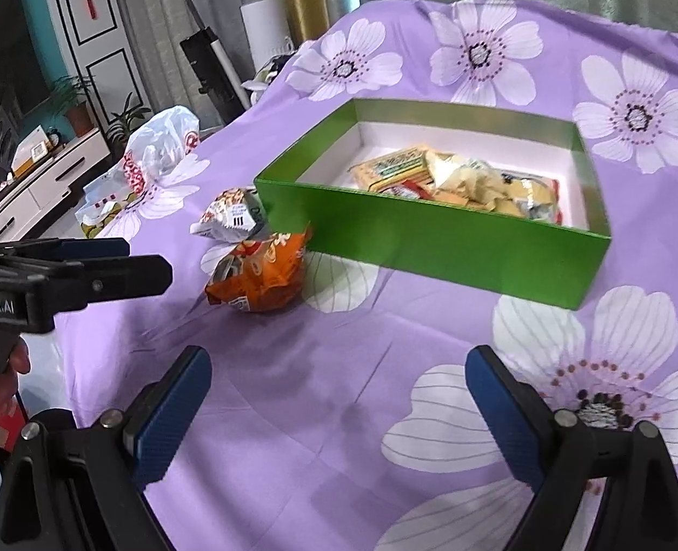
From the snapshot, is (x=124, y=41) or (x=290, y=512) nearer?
(x=290, y=512)

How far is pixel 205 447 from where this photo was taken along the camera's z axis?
175 millimetres

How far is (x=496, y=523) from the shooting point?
12.0cm

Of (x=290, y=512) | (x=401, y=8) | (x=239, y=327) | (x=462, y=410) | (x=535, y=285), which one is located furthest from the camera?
(x=401, y=8)

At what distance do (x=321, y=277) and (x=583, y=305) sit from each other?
0.687 ft

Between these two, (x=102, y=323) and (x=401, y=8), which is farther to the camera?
(x=401, y=8)

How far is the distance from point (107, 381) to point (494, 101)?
0.664 meters

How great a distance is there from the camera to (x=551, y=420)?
68mm

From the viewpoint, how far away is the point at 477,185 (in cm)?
25.7

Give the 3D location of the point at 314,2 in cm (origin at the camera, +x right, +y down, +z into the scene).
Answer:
(-9.5, -100.6, 92.3)

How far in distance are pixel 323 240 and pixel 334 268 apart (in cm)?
2.5

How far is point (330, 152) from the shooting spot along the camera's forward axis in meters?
0.354

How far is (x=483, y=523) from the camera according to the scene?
0.122m

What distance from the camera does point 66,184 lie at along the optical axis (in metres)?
1.454

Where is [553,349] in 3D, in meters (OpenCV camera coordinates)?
(0.141, 0.051, 0.183)

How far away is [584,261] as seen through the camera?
168mm

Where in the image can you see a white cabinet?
(49, 179)

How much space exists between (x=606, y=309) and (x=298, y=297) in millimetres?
241
